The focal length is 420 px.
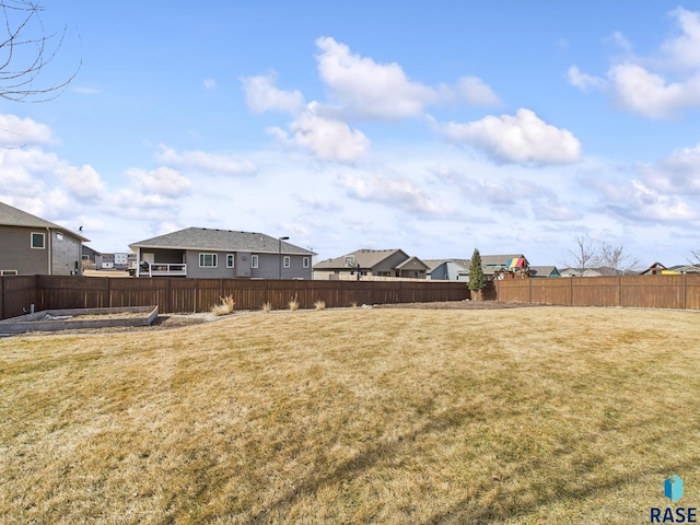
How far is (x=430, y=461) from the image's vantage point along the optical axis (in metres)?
4.75

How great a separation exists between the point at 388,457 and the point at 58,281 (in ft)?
60.6

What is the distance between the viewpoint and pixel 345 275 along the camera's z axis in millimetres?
52656

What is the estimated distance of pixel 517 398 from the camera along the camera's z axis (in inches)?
259

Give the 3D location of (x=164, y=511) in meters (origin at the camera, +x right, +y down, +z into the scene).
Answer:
(-1.72, 2.31, 3.92)

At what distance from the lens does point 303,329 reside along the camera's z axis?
12.1 metres

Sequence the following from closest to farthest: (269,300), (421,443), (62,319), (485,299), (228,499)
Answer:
(228,499), (421,443), (62,319), (269,300), (485,299)

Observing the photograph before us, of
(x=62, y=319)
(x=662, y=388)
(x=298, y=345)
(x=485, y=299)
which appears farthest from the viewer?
(x=485, y=299)

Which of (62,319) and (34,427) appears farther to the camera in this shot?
(62,319)

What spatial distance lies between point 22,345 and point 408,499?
10.1 metres

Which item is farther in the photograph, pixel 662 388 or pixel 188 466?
pixel 662 388

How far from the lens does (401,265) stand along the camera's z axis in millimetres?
56562

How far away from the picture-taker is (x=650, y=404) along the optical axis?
6.47 metres

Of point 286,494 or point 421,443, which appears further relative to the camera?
point 421,443

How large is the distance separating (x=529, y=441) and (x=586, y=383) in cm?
287

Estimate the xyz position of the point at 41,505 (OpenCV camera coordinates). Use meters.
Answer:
(-2.95, 2.33, 4.02)

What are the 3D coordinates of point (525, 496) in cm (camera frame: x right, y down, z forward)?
(172, 229, 413)

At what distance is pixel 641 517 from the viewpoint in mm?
3850

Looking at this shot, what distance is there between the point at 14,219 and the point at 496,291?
3052 cm

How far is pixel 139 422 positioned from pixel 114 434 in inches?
14.0

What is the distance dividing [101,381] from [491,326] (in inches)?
418

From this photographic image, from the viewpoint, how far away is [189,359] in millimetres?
8594

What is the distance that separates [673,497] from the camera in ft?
13.8
